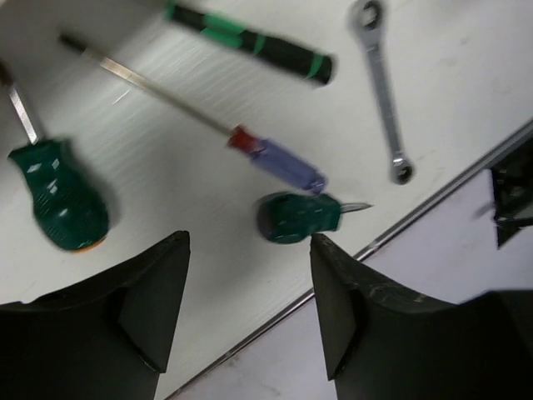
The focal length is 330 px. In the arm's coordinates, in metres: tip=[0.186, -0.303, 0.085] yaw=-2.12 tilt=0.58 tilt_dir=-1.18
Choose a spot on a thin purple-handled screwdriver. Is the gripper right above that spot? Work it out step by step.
Thin purple-handled screwdriver: at (267, 154)
Spot straight below the gripper: (211, 184)
Error right in the picture ≈ 0.036 m
Error up in the picture ≈ 0.018 m
Picture right, in the arm's axes = (cos(yaw), sin(yaw)) = (cos(-2.12), sin(-2.12)) = (-0.522, -0.853)
Picture up, in the arm's axes = (-sin(yaw), cos(yaw)) = (0.853, -0.522)
Move = error right × picture right + error up × picture up = 0.036 × (-0.522, -0.853) + 0.018 × (0.853, -0.522) = (-0.003, -0.040) m
Goal = tip + move = (0.186, -0.303) + (-0.003, -0.040) = (0.183, -0.343) m
Length of the move = √((-0.003)² + (-0.040)²) = 0.040 m
Lined up (within 0.02 m)? 0.040 ≥ 0.02, so no
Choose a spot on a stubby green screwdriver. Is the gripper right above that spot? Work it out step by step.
Stubby green screwdriver: at (289, 217)
Spot straight below the gripper: (211, 184)
Error right in the picture ≈ 0.045 m
Error up in the picture ≈ -0.020 m
Picture right, in the arm's axes = (cos(yaw), sin(yaw)) = (cos(-2.12), sin(-2.12)) = (-0.522, -0.853)
Picture up, in the arm's axes = (-sin(yaw), cos(yaw)) = (0.853, -0.522)
Move = error right × picture right + error up × picture up = 0.045 × (-0.522, -0.853) + (-0.020) × (0.853, -0.522) = (-0.041, -0.028) m
Goal = tip + move = (0.186, -0.303) + (-0.041, -0.028) = (0.145, -0.331) m
Length of the move = √((-0.041)² + (-0.028)²) = 0.050 m
Lined up (within 0.02 m)? 0.050 ≥ 0.02, so no
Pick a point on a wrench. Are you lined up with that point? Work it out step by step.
Wrench: at (367, 16)
Spot straight below the gripper: (211, 184)
Error right in the picture ≈ 0.104 m
Error up in the picture ≈ 0.099 m
Picture right, in the arm's axes = (cos(yaw), sin(yaw)) = (cos(-2.12), sin(-2.12)) = (-0.522, -0.853)
Picture up, in the arm's axes = (-sin(yaw), cos(yaw)) = (0.853, -0.522)
Move = error right × picture right + error up × picture up = 0.104 × (-0.522, -0.853) + 0.099 × (0.853, -0.522) = (0.030, -0.140) m
Goal = tip + move = (0.186, -0.303) + (0.030, -0.140) = (0.216, -0.443) m
Length of the move = √(0.030² + (-0.140)²) = 0.143 m
Lined up (within 0.02 m)? 0.143 ≥ 0.02, so no
